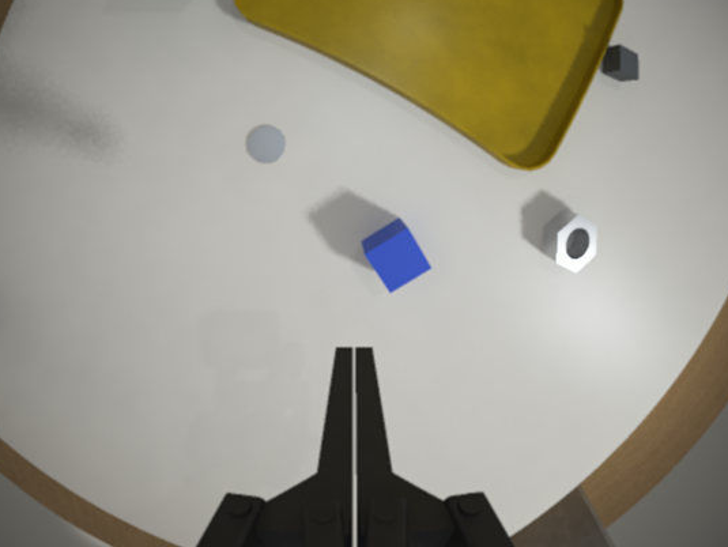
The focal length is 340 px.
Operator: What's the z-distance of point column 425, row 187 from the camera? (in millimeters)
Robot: 214mm
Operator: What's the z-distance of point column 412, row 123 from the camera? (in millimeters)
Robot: 199mm
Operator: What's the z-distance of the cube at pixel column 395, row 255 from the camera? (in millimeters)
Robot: 198mm
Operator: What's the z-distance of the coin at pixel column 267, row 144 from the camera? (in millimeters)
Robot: 195mm
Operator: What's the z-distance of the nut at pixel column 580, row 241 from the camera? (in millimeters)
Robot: 226mm
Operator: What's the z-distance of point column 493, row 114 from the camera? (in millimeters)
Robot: 196mm
